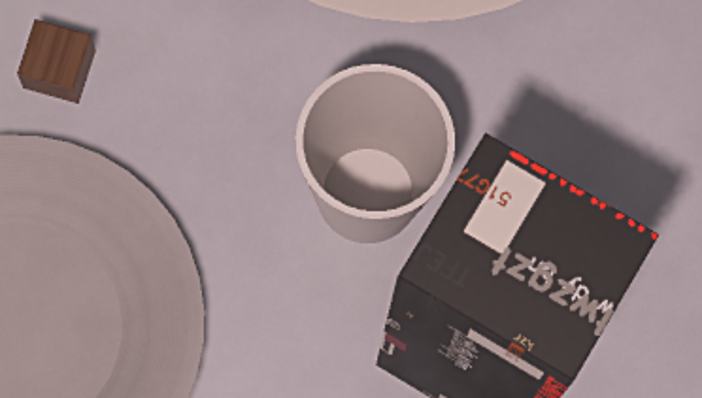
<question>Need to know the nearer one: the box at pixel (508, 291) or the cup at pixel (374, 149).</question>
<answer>the box</answer>
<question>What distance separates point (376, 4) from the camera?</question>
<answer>1.049 metres</answer>
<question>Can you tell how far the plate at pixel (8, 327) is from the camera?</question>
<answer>1.024 metres</answer>
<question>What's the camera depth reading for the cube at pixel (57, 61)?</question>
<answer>1.029 metres</answer>
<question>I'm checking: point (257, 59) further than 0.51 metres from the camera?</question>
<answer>yes</answer>
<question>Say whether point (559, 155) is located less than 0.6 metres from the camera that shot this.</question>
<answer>no</answer>
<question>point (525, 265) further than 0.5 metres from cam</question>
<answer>yes</answer>
